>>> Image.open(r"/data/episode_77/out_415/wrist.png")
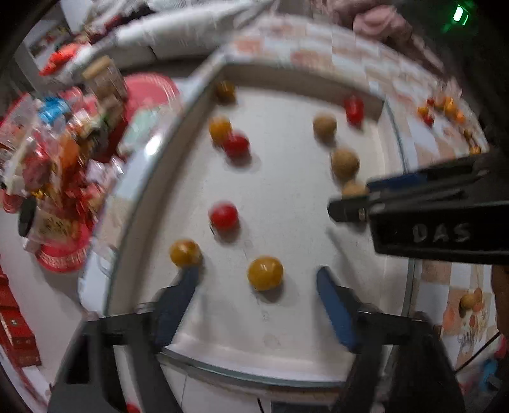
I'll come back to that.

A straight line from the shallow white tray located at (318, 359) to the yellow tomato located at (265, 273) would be 3.3 inches long.
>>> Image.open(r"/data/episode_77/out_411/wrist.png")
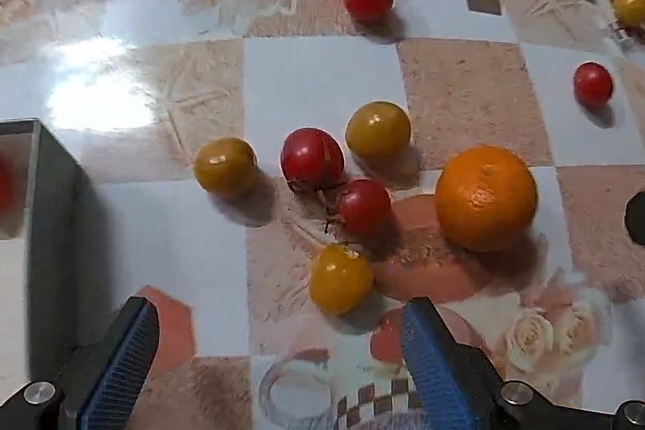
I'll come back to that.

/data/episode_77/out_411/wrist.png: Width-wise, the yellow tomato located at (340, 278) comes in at 0.9 inches.
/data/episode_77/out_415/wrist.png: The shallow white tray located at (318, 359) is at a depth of 4.5 inches.
